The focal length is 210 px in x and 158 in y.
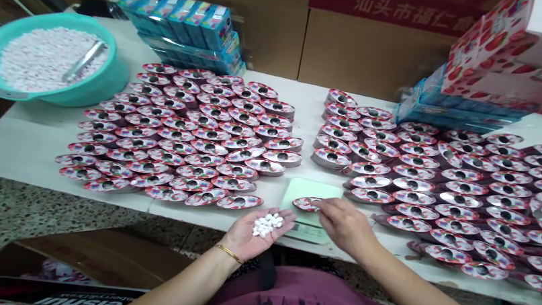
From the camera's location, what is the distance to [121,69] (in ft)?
2.057

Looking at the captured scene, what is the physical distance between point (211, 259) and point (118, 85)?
65.3cm

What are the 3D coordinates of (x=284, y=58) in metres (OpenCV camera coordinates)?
(0.041, -0.319, 0.586)

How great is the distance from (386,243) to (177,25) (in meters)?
0.778

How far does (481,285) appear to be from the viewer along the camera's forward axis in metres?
0.399

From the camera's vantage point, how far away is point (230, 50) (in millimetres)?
547

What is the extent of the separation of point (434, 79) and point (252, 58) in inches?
17.40

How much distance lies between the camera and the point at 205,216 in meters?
0.500

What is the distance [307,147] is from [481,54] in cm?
37.1

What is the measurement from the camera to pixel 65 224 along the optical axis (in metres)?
1.261

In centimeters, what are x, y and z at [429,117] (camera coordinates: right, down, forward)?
(37.8, -10.7, 49.0)

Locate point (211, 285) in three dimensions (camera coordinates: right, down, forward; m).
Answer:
(-0.079, 0.236, 0.267)

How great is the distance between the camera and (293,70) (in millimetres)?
613

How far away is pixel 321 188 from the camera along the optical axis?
0.474 metres

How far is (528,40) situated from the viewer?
0.827 feet

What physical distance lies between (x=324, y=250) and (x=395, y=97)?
542 millimetres

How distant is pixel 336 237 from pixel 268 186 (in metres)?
0.261

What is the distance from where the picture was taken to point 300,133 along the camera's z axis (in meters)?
0.588
